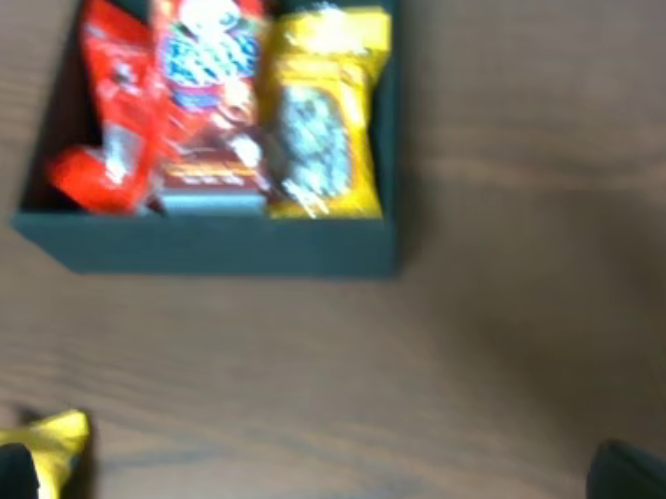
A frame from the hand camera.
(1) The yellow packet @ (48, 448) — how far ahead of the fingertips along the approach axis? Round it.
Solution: about 0.17 meters
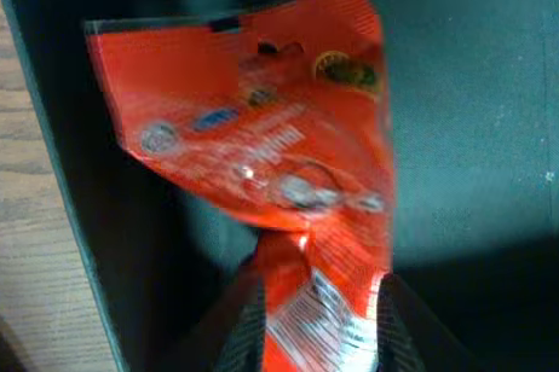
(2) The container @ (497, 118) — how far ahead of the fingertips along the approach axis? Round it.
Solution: about 0.10 meters
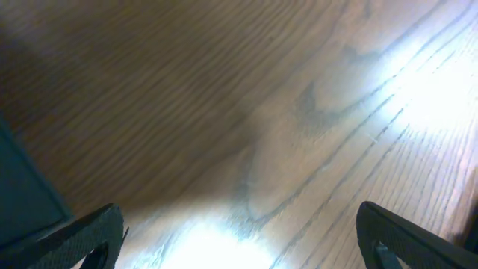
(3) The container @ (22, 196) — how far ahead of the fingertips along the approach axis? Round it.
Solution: about 0.03 meters
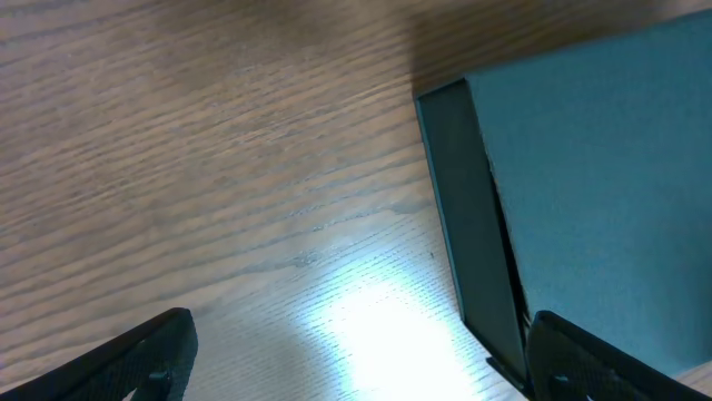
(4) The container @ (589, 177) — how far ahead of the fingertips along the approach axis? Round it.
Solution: about 0.10 meters
